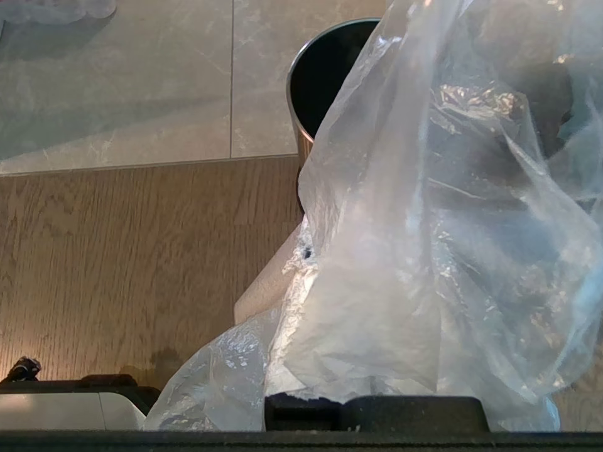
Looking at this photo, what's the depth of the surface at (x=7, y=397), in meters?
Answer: around 0.453 m
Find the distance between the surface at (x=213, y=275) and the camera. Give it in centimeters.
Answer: around 71.9 cm
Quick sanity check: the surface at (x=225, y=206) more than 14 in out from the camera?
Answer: yes
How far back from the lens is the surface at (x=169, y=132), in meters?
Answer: around 0.812 m
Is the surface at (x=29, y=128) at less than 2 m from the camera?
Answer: yes
